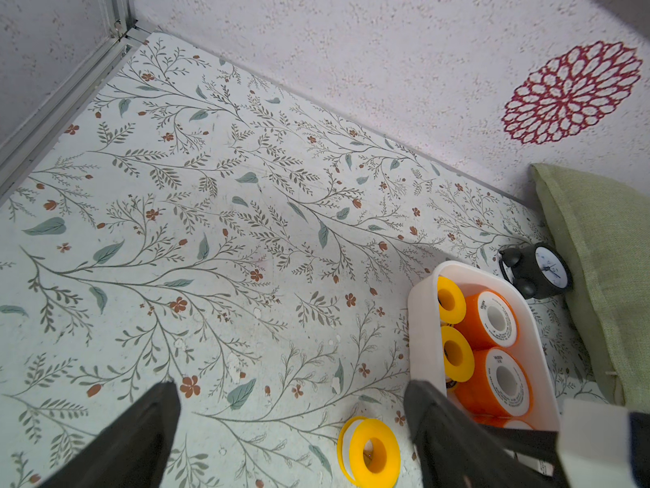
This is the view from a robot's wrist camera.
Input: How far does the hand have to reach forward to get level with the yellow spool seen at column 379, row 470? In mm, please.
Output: 80 mm
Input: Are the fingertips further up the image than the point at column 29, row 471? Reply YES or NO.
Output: YES
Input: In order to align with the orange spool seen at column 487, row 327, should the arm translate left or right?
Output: right
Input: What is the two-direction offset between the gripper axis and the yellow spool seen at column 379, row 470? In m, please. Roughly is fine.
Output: 0.08 m right, 0.22 m down
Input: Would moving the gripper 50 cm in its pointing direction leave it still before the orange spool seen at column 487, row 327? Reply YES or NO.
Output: NO
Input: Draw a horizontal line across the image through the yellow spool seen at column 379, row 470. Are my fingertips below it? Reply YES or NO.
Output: NO
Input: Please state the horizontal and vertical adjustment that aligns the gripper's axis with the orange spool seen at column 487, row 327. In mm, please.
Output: 236 mm right, 157 mm down
